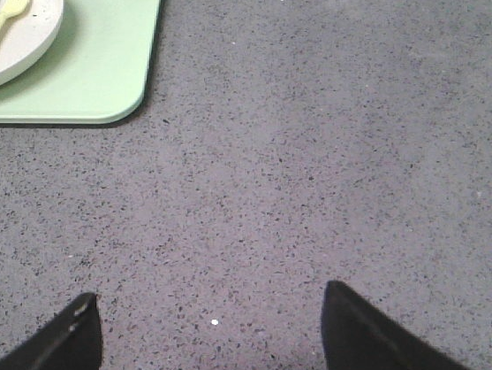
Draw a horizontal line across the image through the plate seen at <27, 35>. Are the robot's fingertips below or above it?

The robot's fingertips appear below the plate seen at <27, 35> in the image.

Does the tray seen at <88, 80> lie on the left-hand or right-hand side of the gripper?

Left.

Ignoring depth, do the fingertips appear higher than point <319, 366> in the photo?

Yes.

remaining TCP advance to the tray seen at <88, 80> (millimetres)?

Approx. 296 millimetres.

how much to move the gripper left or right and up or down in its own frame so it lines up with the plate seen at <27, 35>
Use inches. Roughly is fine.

You'd move 7 inches to the left and 3 inches up.

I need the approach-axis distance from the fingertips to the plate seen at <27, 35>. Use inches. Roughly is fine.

14 inches more.

